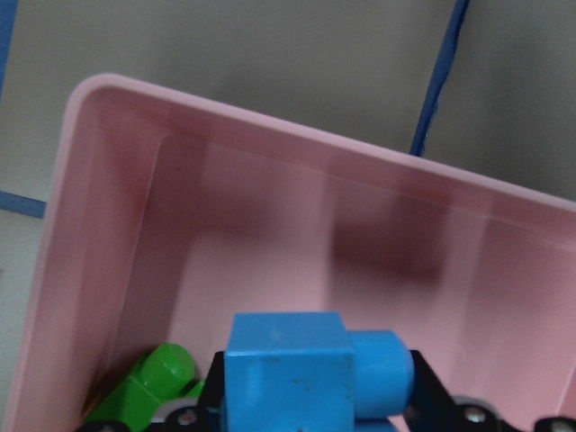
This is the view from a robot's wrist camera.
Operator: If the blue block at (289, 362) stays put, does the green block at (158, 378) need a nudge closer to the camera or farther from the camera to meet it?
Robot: closer
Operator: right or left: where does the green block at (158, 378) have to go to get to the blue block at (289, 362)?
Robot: right
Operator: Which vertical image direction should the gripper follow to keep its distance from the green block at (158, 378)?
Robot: up
